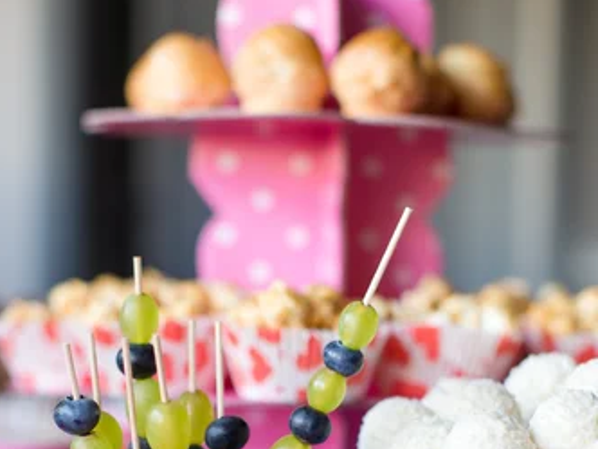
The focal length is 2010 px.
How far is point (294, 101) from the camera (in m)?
0.988
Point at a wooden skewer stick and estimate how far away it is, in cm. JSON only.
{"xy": [132, 404], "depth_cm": 76.8}
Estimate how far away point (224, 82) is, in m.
1.035
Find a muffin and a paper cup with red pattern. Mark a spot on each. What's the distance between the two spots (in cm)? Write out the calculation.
Muffin: at (179, 76), depth ≈ 102.6 cm
Paper cup with red pattern: at (49, 354), depth ≈ 102.4 cm
Gap across the image ≈ 15.7 cm
Depth gap = 102.6 - 102.4 = 0.2 cm
Distance = sqrt(gap across the image^2 + depth gap^2) = sqrt(15.7^2 + 0.2^2) = 15.7 cm
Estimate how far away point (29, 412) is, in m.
1.311
